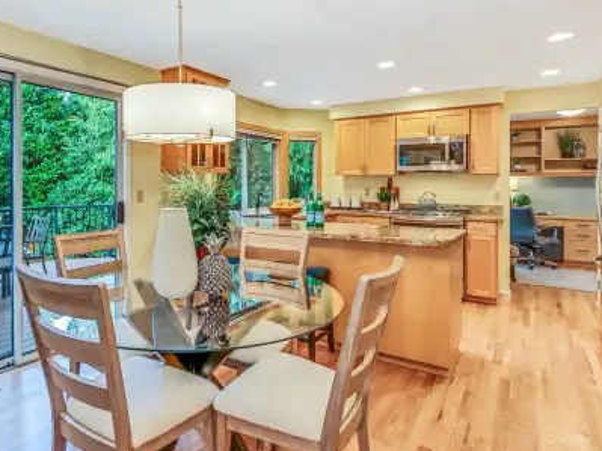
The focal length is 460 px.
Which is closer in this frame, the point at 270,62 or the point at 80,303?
the point at 80,303

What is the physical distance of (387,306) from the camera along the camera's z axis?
1.78 m

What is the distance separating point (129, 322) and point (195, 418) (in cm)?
48

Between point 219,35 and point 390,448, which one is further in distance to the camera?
point 219,35

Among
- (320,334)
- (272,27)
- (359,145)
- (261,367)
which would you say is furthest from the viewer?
(359,145)

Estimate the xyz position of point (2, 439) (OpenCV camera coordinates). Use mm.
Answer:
(-1480, 1062, 2167)

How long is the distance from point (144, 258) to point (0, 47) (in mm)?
1985

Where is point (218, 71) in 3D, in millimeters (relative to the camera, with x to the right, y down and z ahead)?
(-770, -1418, 4071)

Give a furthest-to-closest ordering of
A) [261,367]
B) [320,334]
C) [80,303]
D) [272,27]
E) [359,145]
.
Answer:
[359,145]
[320,334]
[272,27]
[261,367]
[80,303]

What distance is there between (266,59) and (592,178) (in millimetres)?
5987

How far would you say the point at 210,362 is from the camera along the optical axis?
2024 millimetres

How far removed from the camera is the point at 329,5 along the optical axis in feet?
8.55

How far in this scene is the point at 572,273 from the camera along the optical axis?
697 centimetres

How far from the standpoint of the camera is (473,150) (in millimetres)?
5476

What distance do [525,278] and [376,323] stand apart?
554 cm

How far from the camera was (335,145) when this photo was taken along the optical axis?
6189 millimetres

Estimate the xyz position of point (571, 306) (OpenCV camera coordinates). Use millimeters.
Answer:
(2641, 787, 5160)

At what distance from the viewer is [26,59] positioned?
9.04ft

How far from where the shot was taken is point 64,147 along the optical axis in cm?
378

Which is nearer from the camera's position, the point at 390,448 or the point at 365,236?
the point at 390,448

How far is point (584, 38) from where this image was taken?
3515 mm

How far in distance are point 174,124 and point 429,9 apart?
5.82ft

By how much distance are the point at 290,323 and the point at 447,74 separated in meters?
3.44
